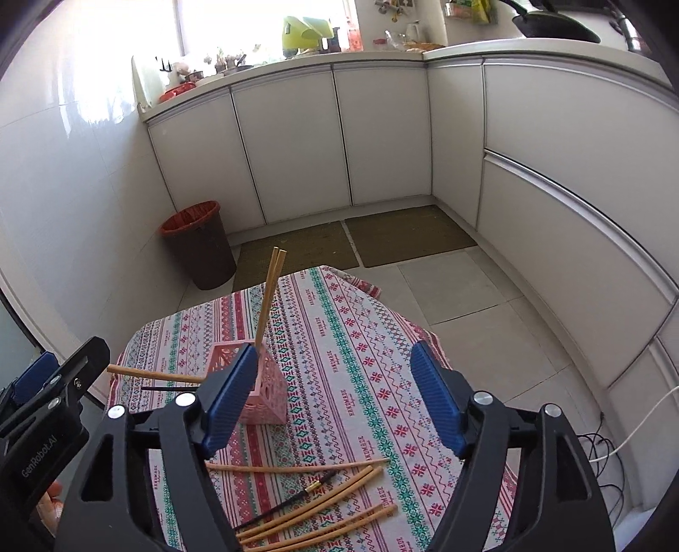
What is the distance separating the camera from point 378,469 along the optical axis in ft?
0.772

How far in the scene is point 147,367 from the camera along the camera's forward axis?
393 mm

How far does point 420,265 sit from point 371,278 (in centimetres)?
18.9

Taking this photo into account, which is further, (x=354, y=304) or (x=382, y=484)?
(x=354, y=304)

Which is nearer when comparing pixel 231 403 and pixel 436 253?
pixel 231 403

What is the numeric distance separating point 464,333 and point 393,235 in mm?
551

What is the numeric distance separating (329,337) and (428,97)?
1.063 m

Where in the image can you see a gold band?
(312,486)

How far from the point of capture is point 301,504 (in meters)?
0.216

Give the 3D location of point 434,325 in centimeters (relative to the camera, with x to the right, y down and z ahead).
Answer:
(28.4, 12.9, 70.3)

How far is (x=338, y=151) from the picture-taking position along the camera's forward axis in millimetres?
991

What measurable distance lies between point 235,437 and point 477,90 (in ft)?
3.420

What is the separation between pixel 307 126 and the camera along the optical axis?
0.902 meters

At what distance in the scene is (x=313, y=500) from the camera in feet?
0.707

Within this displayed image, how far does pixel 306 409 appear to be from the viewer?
0.315 metres

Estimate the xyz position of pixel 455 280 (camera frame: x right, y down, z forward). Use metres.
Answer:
(0.410, -0.001, 0.826)

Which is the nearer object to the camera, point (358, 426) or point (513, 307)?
point (358, 426)

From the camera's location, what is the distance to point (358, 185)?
1.106 meters
